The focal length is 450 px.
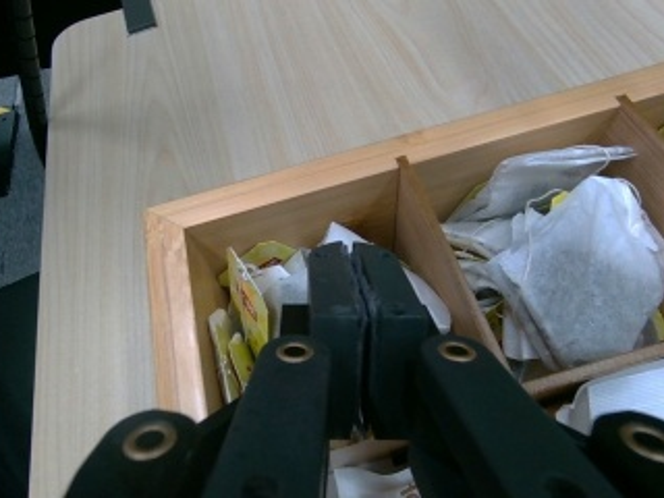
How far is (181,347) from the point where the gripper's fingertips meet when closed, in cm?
4.6

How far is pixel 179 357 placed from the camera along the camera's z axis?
0.369 ft

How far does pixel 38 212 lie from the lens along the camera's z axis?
103.4cm

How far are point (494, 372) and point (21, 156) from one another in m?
1.380

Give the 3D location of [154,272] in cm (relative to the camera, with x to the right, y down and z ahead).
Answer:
(-5.0, 0.7, 12.5)

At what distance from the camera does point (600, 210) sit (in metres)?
0.126

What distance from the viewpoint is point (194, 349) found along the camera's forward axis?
0.113m

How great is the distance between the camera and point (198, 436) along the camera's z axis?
0.056m

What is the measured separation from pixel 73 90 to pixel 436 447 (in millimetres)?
311

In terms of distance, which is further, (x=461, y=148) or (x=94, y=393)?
(x=94, y=393)

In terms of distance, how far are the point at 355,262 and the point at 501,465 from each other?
58 millimetres

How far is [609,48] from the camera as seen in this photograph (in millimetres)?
257

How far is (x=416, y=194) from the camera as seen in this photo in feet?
0.428

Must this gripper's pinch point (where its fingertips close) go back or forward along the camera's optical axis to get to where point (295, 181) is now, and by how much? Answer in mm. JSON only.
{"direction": "forward", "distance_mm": 23}

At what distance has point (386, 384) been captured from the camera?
8.1cm

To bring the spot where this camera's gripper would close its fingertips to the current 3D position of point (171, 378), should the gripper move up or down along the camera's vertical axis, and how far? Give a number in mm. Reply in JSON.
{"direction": "down", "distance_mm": 26}

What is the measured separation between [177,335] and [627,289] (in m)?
0.119

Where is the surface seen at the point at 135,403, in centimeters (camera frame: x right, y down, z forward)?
(-8.1, 6.4, 18.1)

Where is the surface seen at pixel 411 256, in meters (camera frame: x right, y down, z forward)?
(0.025, 0.002, 0.143)

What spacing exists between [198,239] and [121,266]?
0.099 metres

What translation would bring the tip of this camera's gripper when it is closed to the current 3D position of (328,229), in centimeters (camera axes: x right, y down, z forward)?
(-0.4, -1.3, 3.1)

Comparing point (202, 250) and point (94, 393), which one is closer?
point (202, 250)

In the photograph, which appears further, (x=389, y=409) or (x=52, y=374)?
(x=52, y=374)

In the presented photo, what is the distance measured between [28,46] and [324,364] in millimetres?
264

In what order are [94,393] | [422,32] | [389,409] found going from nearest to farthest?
[389,409]
[94,393]
[422,32]

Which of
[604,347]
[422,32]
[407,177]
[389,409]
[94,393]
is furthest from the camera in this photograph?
[422,32]

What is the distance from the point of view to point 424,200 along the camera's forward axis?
12.9 cm
